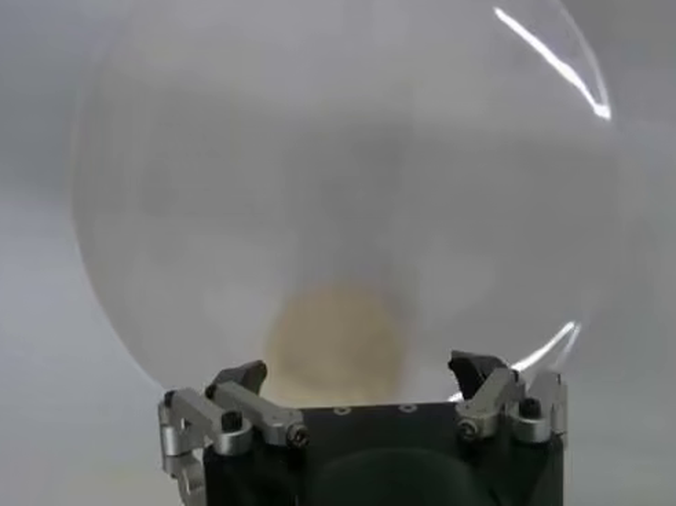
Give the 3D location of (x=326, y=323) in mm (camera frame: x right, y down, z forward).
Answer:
(-7, 43, 273)

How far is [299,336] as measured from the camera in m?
0.271

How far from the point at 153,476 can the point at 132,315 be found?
0.098 metres

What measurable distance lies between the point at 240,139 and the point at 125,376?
155 mm

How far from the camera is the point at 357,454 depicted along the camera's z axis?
0.139 m

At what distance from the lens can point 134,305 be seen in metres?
0.260

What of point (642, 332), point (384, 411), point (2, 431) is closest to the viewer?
point (384, 411)

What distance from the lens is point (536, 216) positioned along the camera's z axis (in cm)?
28.6

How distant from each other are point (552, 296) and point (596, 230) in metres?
0.052

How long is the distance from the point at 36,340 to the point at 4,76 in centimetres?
15.2

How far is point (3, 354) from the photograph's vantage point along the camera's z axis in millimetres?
256

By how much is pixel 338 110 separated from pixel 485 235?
11.9 cm

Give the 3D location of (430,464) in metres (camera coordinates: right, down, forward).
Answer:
(0.027, 0.062, 0.133)

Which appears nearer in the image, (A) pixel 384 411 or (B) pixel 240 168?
(A) pixel 384 411

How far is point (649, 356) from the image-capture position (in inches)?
11.83

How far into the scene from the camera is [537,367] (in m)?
0.285

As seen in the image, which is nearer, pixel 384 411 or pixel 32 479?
pixel 384 411

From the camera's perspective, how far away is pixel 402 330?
0.913 feet

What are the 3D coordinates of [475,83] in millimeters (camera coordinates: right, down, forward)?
(84, -104, 279)

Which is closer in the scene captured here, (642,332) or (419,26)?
(419,26)

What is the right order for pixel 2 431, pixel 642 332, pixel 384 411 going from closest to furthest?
pixel 384 411, pixel 2 431, pixel 642 332

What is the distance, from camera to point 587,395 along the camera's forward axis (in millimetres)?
295

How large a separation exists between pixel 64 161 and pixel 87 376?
12.5cm
